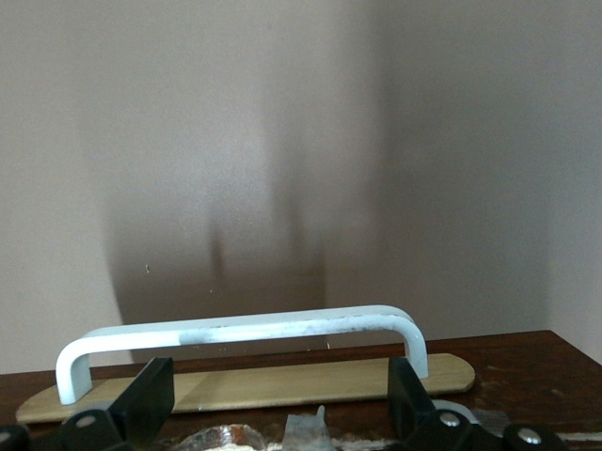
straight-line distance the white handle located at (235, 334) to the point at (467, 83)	235 mm
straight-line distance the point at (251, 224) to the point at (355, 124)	111 mm
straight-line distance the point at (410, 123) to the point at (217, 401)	223 mm
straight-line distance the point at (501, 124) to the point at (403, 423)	233 mm
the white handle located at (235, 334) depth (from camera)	170 mm
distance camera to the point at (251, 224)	291 mm
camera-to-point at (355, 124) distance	271 mm
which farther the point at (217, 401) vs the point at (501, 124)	the point at (501, 124)
